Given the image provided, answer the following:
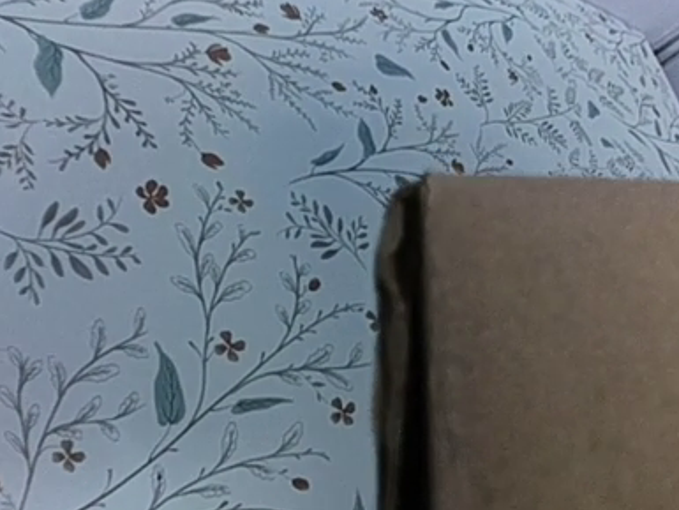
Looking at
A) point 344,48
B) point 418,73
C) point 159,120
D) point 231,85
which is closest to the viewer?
point 159,120

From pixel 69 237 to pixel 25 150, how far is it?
0.048 meters

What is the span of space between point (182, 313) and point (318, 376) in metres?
0.071

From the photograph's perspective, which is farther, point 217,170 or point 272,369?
point 217,170

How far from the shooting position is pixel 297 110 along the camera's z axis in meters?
0.344

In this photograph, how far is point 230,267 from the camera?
0.283 metres

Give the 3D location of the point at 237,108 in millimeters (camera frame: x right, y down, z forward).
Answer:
(-57, -80, 323)

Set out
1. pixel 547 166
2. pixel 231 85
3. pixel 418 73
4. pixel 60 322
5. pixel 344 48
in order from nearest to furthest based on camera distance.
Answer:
1. pixel 60 322
2. pixel 231 85
3. pixel 344 48
4. pixel 418 73
5. pixel 547 166

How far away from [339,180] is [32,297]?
178 millimetres

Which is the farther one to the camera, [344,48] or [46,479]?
[344,48]

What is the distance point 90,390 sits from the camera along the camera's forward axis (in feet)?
0.743

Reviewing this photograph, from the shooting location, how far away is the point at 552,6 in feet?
2.012

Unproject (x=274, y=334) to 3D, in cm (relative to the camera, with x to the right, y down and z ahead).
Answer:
(-3.1, 3.7, 27.9)

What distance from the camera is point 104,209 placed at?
0.262 meters

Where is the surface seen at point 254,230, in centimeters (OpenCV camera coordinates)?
(-4.2, -1.2, 29.7)

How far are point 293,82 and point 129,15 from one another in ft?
0.349

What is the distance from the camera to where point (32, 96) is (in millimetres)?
263

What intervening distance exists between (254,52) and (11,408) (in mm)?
240

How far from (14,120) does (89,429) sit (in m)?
0.146

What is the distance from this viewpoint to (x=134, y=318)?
24.9 centimetres

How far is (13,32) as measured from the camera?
0.270m

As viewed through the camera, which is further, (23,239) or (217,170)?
(217,170)

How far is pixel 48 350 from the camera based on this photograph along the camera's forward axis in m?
0.224
